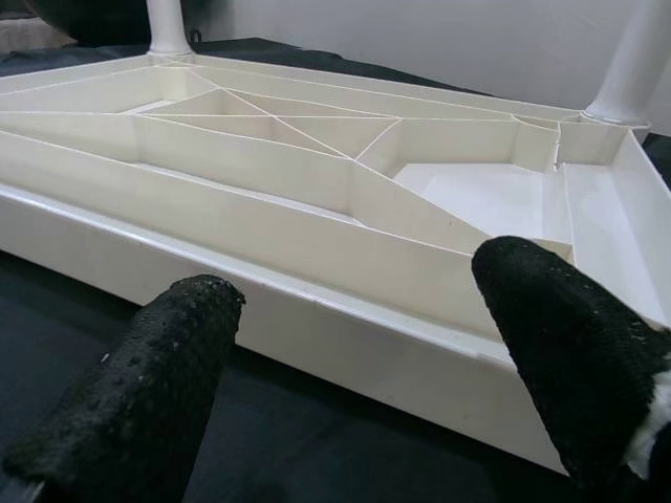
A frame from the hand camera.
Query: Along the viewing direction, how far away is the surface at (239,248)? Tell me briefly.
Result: 16.6 cm, roughly.
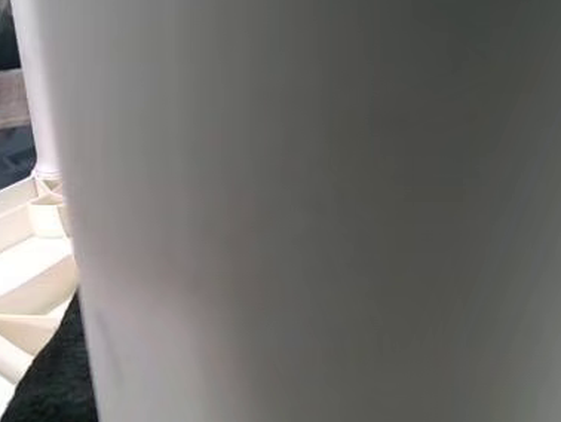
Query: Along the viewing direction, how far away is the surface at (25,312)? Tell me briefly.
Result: 41.2 cm, roughly.
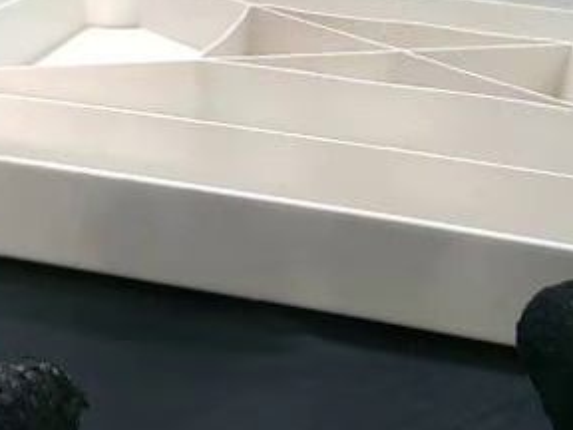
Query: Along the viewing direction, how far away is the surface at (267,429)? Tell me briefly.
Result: 20.6 cm, roughly.
